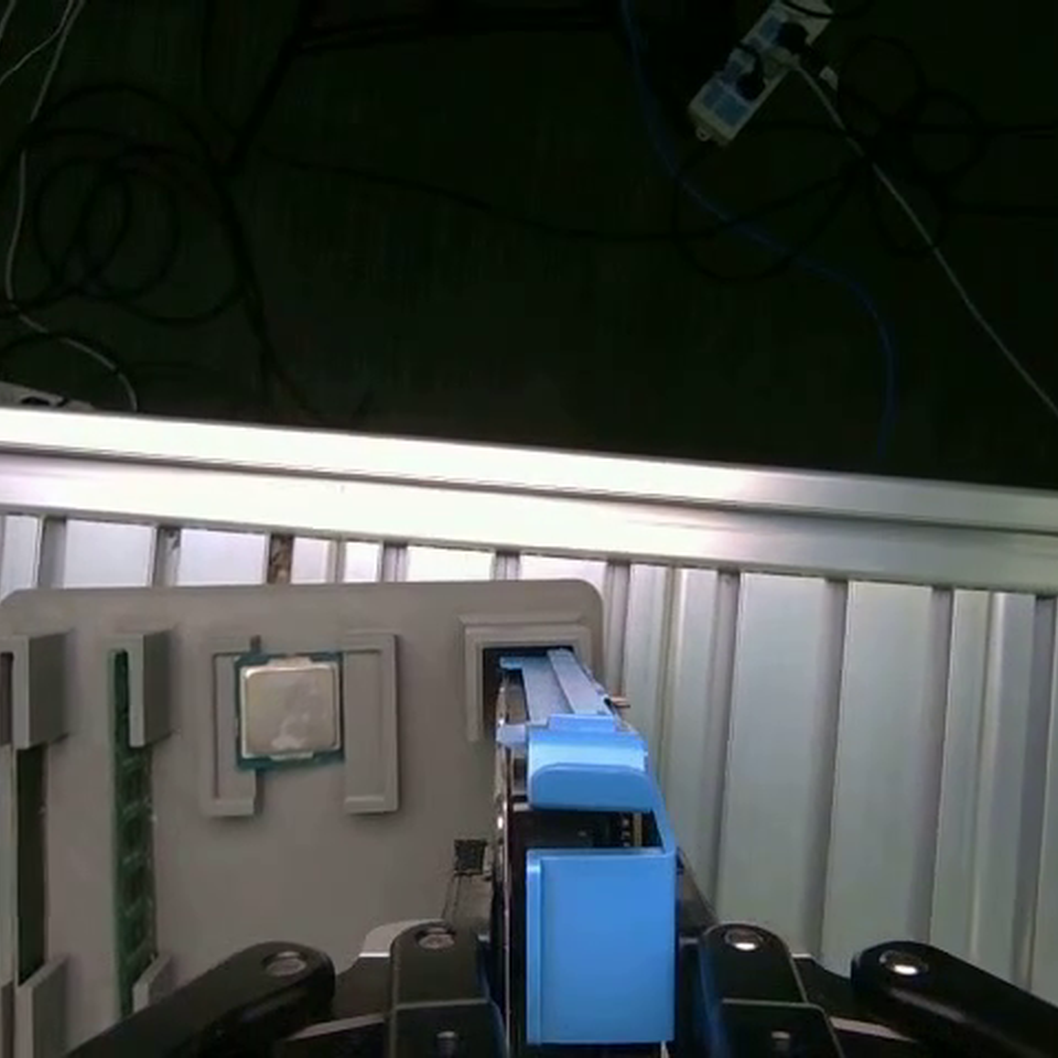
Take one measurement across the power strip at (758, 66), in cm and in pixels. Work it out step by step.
Actual size ~ 7.4 cm
Endpoints: (735, 47), (777, 82)
Apparent size = sqrt((777 - 735)**2 + (82 - 47)**2) = 55 px
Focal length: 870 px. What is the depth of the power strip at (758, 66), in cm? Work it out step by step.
Depth = focal length * actual size / apparent size = 870 * 7.4 / 55 = 117.1 cm
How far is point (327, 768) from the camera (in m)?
0.298
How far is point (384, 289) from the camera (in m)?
1.149
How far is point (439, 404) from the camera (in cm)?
115.0
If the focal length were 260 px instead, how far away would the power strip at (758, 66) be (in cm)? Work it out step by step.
Depth = focal length * actual size / apparent size = 260 * 7.4 / 55 = 35.0 cm
